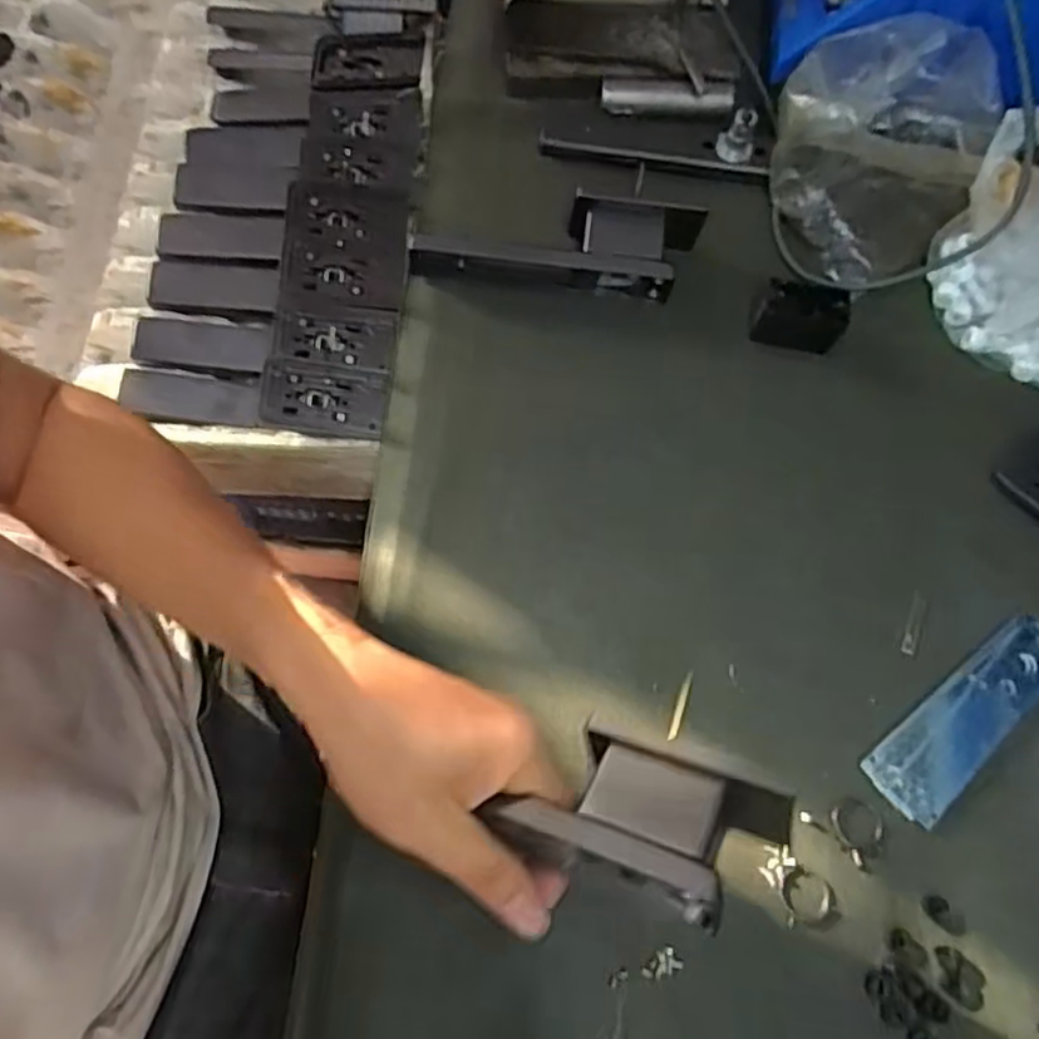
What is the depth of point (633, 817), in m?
0.298
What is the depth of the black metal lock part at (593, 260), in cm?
52.3
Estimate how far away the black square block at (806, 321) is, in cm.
50.8
